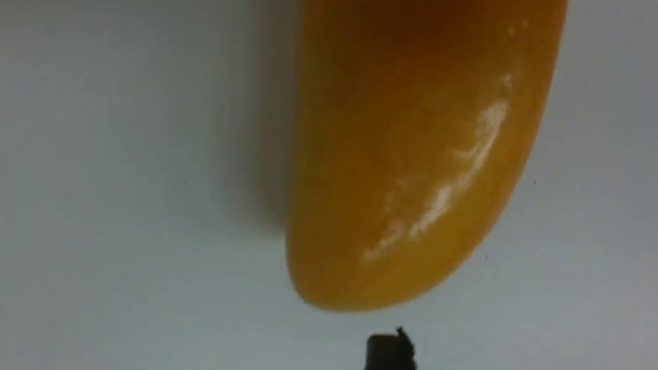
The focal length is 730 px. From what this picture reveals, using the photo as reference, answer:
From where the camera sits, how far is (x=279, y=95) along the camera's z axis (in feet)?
0.666

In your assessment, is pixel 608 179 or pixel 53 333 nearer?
pixel 53 333

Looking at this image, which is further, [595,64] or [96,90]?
[595,64]

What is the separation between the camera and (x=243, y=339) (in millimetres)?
209

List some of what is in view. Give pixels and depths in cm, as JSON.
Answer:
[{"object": "mango", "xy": [424, 104], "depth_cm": 16.6}]

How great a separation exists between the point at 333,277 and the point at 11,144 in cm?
8.5

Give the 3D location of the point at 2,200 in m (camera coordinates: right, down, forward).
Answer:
(-0.080, 0.004, 0.181)

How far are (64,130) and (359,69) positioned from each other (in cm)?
7.6

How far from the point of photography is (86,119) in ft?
0.608

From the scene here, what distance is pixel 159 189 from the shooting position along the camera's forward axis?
19.5 cm

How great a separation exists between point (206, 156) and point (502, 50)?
0.267ft

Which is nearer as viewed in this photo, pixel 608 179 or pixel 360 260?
pixel 360 260

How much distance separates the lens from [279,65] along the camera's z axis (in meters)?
0.202

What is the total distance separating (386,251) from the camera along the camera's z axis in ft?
0.558

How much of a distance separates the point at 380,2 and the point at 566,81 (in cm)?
9.9

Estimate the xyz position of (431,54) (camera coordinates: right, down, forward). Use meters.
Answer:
(0.023, -0.029, 0.165)

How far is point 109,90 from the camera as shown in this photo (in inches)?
7.35

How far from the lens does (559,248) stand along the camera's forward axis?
24.8 centimetres
